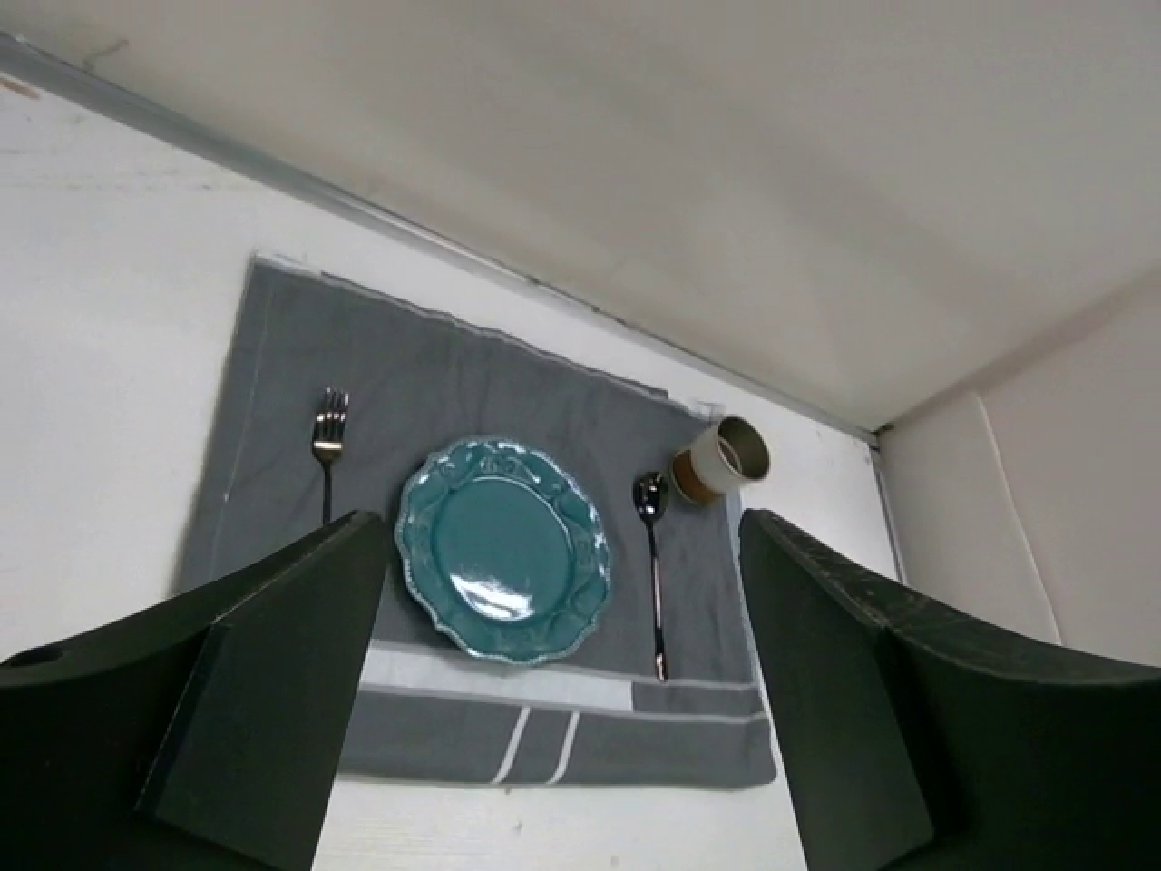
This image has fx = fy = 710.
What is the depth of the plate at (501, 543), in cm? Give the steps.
True span: about 19.5 cm
Edges: (502, 440), (502, 659)
Span in pixels = 659 - 440 = 219 px
Distance from the camera = focal length * true span / span in pixels = 710 * 19.5 / 219 = 63.2 cm
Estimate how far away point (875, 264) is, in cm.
79.3
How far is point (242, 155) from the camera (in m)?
0.647
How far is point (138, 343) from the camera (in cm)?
52.3
